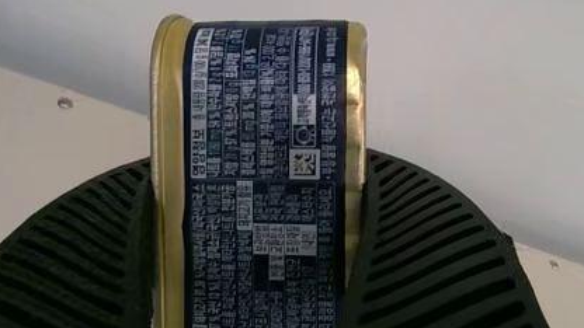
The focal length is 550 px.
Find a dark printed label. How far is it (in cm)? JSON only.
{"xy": [266, 83], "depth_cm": 11.2}
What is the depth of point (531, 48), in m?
0.579
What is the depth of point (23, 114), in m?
0.513
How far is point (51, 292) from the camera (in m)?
0.085
